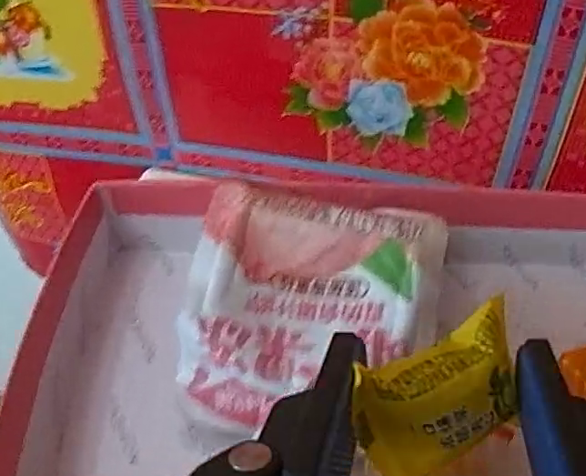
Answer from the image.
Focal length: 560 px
1. Which one's further back, the spot at x=567, y=444 or the spot at x=90, y=254? Tell me briefly.
It's the spot at x=90, y=254.
2. If you stretched a string from the spot at x=301, y=3 straight to the spot at x=499, y=179, how long would it be? Tell me briefly.
Approximately 92 millimeters.
3. Range to the spot at x=279, y=328? Tell me briefly.
It's 141 millimeters away.
4. I'd like the distance from the camera to the spot at x=303, y=136. Tell me briefly.
Close to 196 millimeters.
5. Could you work out the distance between the spot at x=303, y=136 and the spot at x=338, y=224? Tell me briefly.
Just about 57 millimeters.
6. Estimate the distance that separates the spot at x=567, y=444 and the spot at x=279, y=328. Tell me briefly.
Close to 81 millimeters.
